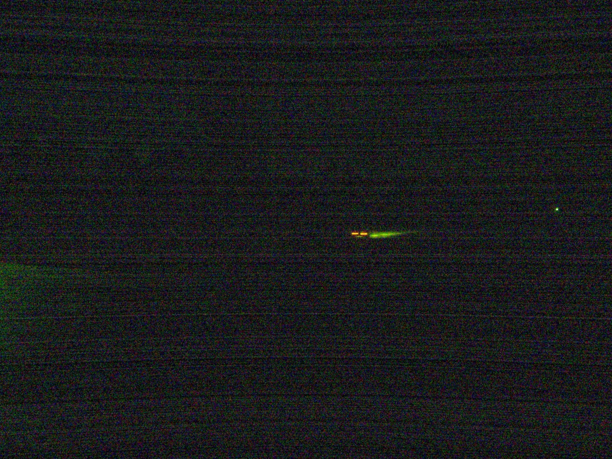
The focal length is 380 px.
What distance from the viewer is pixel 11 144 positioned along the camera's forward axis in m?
57.3

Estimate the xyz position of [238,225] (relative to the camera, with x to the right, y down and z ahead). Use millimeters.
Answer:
(-3679, -217, 20168)

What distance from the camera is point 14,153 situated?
181 ft

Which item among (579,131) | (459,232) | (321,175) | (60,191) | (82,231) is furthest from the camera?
(321,175)

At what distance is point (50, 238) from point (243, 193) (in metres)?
25.2

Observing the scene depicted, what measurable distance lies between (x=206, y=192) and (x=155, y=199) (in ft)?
9.13

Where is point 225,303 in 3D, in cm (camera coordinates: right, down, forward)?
(-132, 116, 607)

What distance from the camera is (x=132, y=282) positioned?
7.95 metres

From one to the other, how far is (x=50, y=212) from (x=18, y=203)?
5325 mm

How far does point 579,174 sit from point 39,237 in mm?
26715

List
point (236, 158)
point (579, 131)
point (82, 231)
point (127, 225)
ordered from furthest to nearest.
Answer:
1. point (236, 158)
2. point (82, 231)
3. point (127, 225)
4. point (579, 131)

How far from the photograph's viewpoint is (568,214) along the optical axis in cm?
516

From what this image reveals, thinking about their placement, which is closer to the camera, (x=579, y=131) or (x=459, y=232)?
(x=579, y=131)

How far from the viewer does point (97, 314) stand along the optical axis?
7.68 m

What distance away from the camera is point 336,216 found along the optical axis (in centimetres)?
6614

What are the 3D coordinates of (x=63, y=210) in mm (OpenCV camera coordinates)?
(-15030, -1156, 23030)

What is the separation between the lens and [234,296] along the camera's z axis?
6425mm

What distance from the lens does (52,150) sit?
6504 cm

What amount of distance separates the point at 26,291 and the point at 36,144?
6126 centimetres

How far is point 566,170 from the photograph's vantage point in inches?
195

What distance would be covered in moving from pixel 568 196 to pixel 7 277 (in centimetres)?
1421

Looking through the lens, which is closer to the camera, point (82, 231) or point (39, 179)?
point (82, 231)
